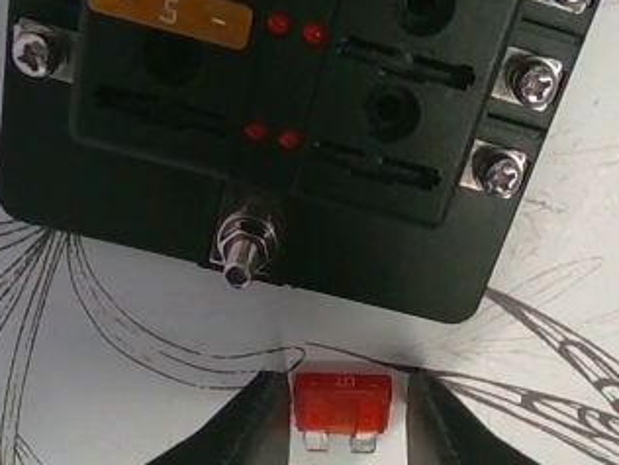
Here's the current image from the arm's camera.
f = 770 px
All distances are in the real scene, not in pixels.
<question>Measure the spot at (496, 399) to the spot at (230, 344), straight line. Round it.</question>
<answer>5 cm</answer>
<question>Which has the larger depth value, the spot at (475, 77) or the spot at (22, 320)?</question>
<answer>the spot at (22, 320)</answer>
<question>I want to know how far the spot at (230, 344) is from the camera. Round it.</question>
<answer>15 cm</answer>
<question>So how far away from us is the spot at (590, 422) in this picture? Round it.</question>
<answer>15 cm</answer>
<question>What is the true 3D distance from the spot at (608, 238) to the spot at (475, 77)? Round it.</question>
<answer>5 cm</answer>
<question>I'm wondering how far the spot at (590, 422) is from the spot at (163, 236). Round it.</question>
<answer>9 cm</answer>
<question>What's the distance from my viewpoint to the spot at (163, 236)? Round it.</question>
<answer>13 cm</answer>
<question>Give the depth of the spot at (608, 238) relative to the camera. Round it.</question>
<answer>14 cm</answer>
